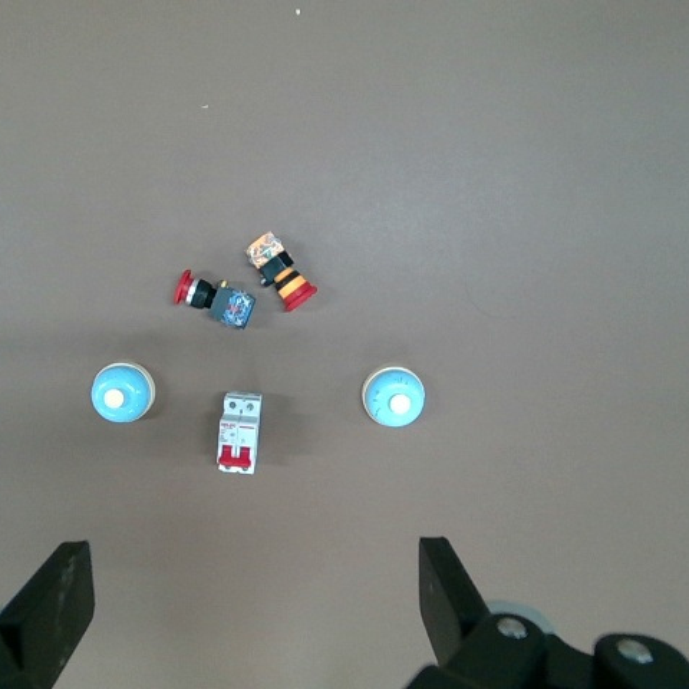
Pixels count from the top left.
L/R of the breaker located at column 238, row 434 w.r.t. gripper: left
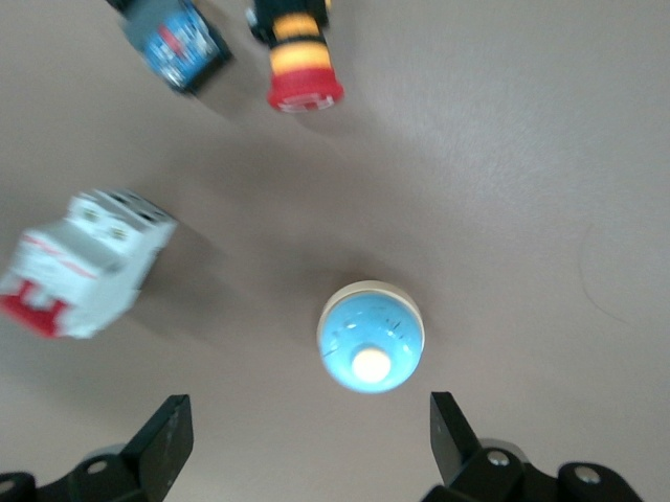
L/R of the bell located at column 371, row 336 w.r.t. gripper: right
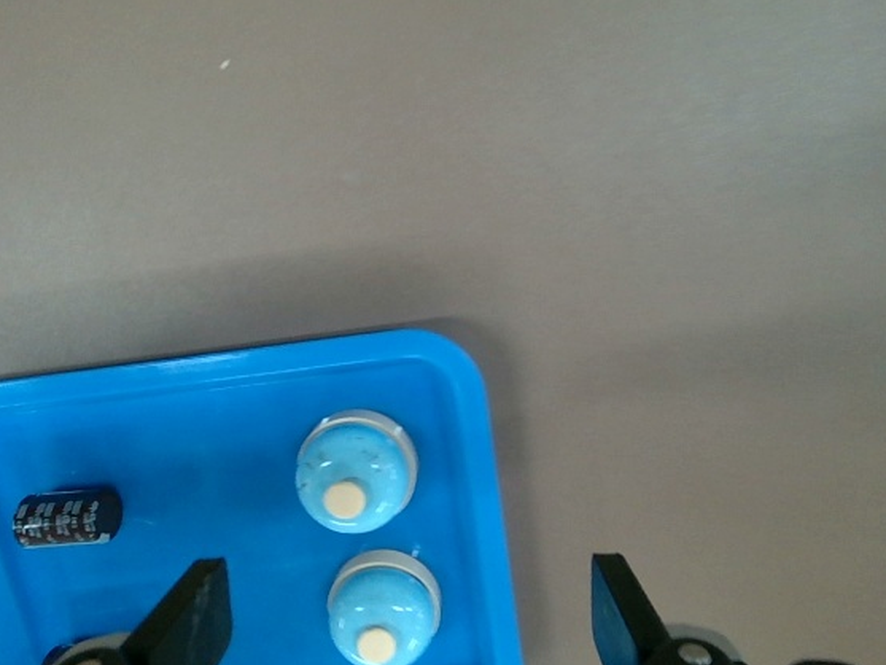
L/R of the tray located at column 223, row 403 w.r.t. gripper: left
